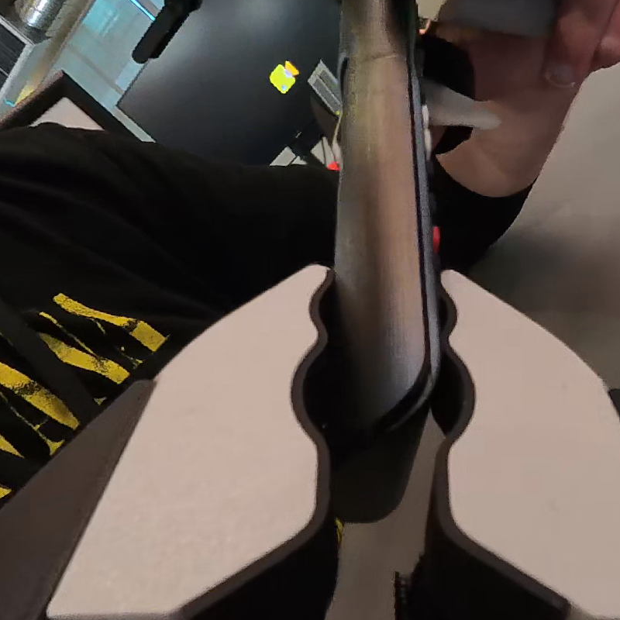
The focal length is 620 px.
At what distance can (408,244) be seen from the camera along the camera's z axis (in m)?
0.116

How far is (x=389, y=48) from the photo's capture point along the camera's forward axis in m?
0.158

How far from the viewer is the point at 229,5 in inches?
147.19

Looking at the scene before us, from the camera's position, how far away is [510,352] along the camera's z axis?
0.098 meters

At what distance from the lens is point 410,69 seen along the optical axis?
15.6cm

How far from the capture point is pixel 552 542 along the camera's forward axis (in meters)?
0.068
